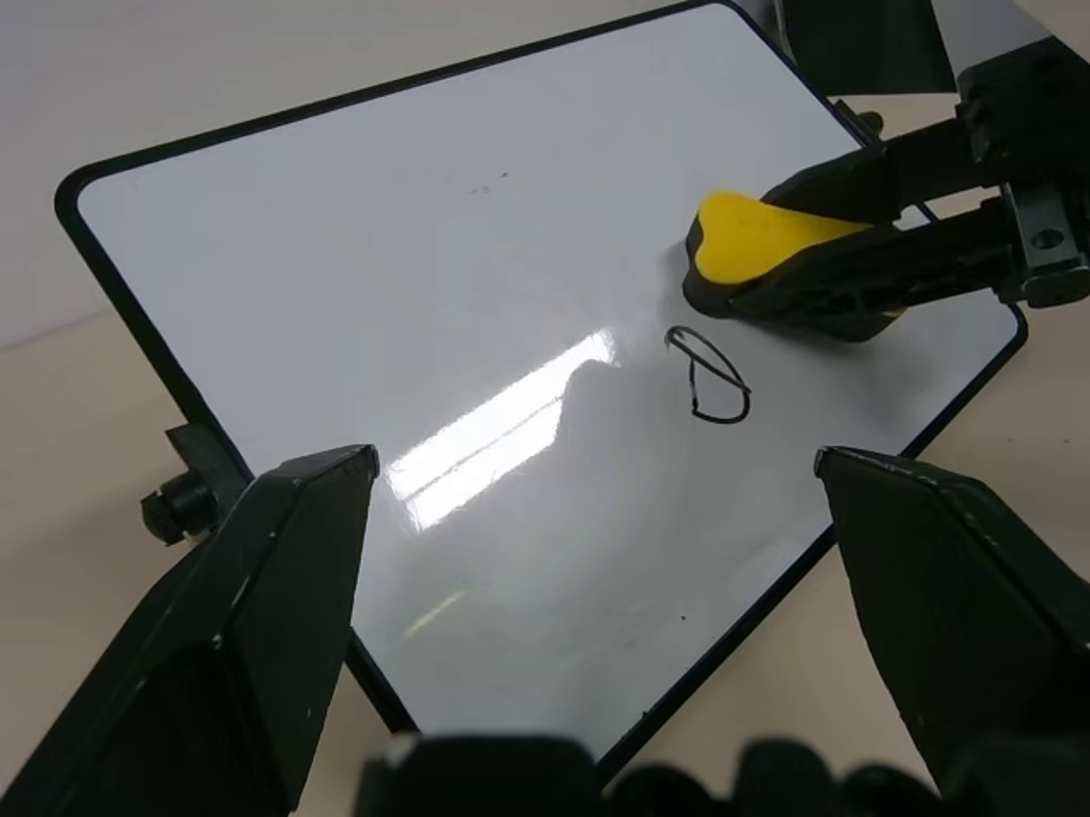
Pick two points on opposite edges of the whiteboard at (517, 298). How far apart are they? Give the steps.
Physical span ≈ 19.5 cm
Edges: (341, 103), (772, 581)
Span in pixels = √((772 - 341)² + (581 - 103)²) = 644 px
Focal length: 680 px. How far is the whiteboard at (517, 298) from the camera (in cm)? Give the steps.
Depth = focal length · physical span / span in pixels = 680 · 19.5 / 644 = 20.6 cm
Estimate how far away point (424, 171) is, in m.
0.211
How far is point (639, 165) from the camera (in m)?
0.242
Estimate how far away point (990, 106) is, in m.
0.167
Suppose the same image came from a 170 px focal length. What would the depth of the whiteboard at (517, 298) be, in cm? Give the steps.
Depth = focal length · physical span / span in pixels = 170 · 19.5 / 644 = 5.1 cm
